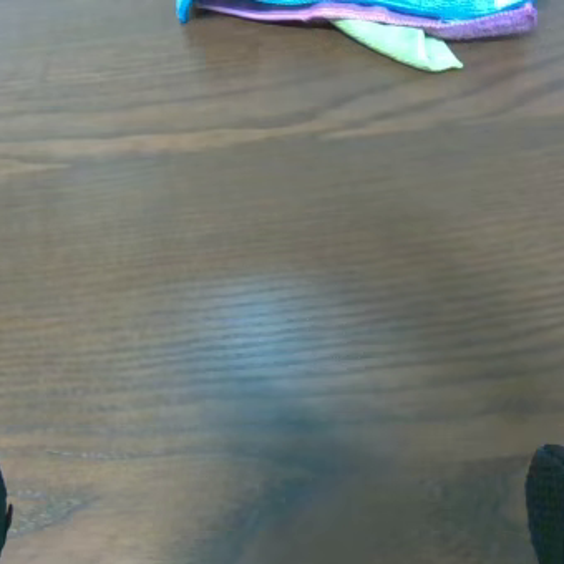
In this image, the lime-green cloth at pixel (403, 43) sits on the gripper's right.
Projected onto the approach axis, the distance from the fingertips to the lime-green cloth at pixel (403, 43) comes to 28cm.
